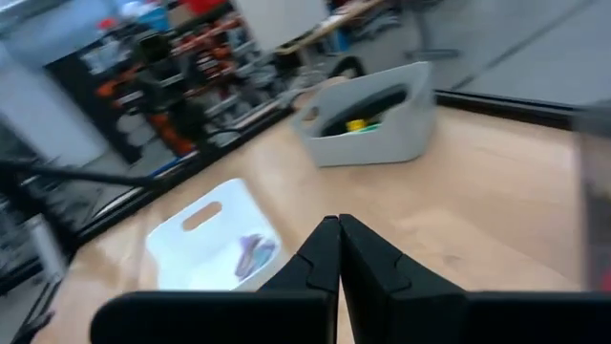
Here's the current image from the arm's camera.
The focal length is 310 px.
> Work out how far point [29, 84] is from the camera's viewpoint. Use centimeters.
383.7cm
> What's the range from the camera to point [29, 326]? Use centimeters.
49.3cm
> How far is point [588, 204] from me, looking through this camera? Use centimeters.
25.4cm
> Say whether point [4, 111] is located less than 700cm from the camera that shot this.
yes
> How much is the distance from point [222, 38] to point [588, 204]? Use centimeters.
231.8cm
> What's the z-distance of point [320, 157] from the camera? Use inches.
18.9in
